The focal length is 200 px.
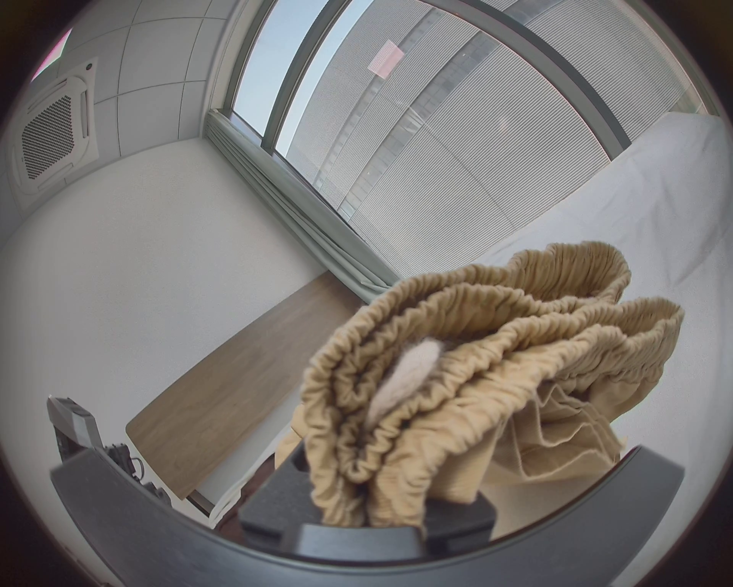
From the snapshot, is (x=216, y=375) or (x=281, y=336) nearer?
(x=216, y=375)

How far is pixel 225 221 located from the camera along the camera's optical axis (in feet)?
3.721

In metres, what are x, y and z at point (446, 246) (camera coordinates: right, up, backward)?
(0.446, 0.261, -1.023)

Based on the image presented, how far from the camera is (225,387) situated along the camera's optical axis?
71.5cm

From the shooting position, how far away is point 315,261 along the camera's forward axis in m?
1.379

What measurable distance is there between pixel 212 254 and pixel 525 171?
169.9cm

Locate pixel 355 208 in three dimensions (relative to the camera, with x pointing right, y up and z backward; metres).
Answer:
(-0.065, 0.551, -1.217)

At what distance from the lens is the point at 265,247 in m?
1.213

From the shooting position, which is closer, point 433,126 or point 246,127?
point 433,126

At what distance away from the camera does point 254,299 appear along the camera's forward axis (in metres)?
1.024

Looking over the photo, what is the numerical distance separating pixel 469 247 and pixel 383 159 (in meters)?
0.672

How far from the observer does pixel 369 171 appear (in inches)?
41.24

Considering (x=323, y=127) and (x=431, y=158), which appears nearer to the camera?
(x=431, y=158)

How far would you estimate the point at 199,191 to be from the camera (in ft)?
3.622

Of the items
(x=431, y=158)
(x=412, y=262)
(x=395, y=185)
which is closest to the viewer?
(x=431, y=158)

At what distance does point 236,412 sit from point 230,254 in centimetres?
88.6

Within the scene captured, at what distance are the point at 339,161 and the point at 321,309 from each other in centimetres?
93.9

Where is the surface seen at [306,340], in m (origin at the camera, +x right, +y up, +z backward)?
(-0.319, -0.251, -1.030)

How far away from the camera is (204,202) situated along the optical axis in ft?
3.591

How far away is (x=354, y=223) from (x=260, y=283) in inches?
27.76

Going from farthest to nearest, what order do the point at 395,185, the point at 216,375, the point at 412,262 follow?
the point at 412,262 > the point at 395,185 > the point at 216,375

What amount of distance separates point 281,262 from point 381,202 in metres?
0.735

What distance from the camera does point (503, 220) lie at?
31.44 inches
